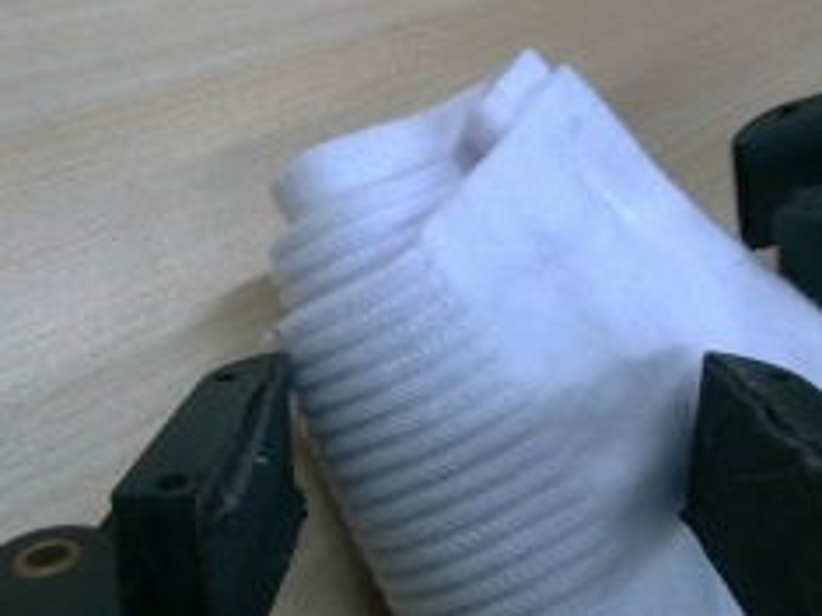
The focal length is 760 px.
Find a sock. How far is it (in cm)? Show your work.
Location: (533, 442)
Edges: (370, 566), (750, 257)
Size in the image = √((750 − 370)² + (566 − 257)²) = 490 px
Real size ≈ 6.6 cm
Depth = focal length × real size / size in the image = 760 × 6.6 / 490 = 10.2 cm
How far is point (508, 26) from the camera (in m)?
0.178
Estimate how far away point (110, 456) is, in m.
0.106
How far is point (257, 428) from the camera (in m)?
0.077
